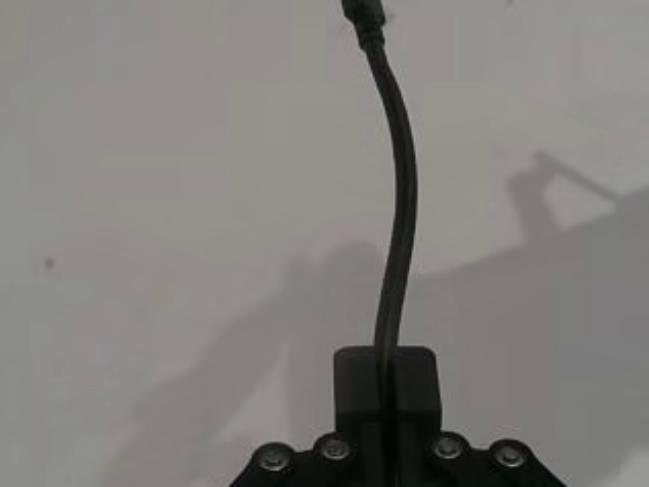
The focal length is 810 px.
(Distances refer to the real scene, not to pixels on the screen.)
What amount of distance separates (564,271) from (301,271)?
10.1 cm

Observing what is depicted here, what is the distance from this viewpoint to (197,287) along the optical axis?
1.078 ft

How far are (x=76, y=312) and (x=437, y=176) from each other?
0.518 ft

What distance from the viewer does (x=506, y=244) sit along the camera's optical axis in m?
0.295

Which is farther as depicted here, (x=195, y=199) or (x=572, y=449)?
(x=195, y=199)

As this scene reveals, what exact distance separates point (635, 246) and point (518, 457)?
15.1cm

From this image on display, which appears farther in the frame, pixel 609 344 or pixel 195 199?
pixel 195 199

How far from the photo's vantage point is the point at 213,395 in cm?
29.4

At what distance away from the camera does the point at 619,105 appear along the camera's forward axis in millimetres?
321

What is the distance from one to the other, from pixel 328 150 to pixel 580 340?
145 millimetres

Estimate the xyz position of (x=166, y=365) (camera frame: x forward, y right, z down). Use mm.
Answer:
(308, -60, 47)

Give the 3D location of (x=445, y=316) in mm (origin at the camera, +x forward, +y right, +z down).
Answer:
(284, 43, 26)

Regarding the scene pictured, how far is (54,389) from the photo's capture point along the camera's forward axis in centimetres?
31.4

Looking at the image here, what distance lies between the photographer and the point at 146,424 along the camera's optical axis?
294 mm

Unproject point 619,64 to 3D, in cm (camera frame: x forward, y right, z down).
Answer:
(33.5, 12.2, -7.4)

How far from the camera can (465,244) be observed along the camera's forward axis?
299mm

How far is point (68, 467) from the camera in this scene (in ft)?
0.955

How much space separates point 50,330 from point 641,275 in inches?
9.12

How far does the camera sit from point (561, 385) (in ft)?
0.842

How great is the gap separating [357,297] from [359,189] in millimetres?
54
